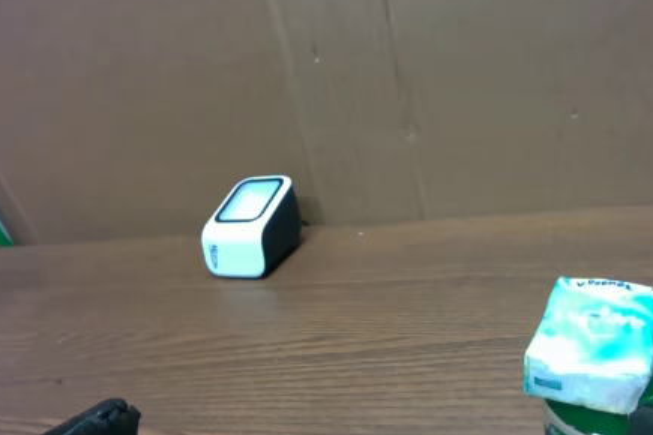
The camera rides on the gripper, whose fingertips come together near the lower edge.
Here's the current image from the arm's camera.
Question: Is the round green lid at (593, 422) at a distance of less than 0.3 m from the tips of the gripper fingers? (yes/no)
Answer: Yes

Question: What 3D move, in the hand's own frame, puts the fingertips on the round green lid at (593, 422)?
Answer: Right by 0.087 m, then down by 0.087 m, then forward by 0.091 m

